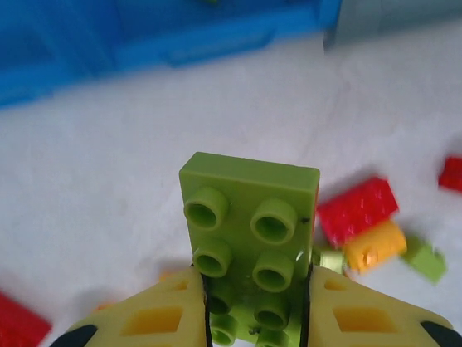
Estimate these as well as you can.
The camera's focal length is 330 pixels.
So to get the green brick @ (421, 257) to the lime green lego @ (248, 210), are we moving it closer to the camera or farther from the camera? closer
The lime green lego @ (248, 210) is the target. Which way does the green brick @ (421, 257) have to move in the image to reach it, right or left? left
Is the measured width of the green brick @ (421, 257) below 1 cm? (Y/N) N.
